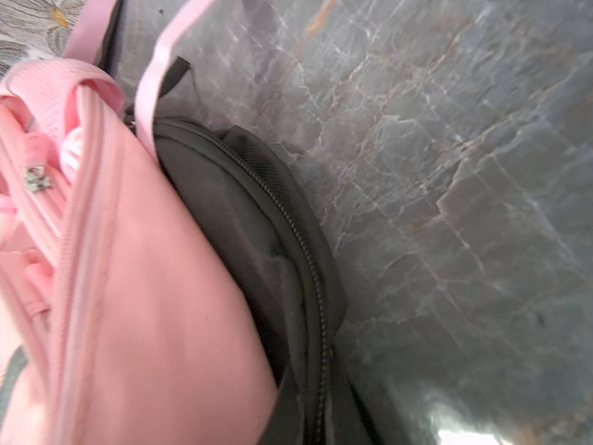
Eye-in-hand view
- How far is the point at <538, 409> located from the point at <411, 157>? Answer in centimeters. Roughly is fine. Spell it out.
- eight centimetres
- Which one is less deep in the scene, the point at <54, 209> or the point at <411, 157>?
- the point at <411, 157>
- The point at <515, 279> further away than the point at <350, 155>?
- no
